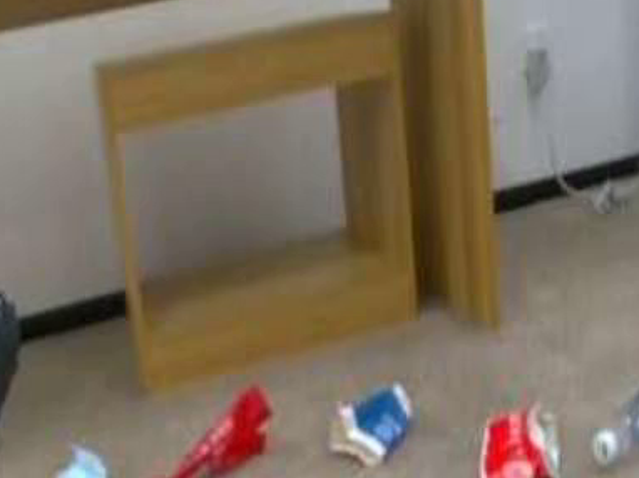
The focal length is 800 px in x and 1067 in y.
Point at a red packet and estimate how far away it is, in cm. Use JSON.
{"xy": [517, 440], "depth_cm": 113.2}
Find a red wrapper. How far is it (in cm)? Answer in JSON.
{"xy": [233, 440], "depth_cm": 125.6}
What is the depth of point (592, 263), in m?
1.799
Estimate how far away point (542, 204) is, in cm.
224.3
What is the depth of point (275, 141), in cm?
203.6
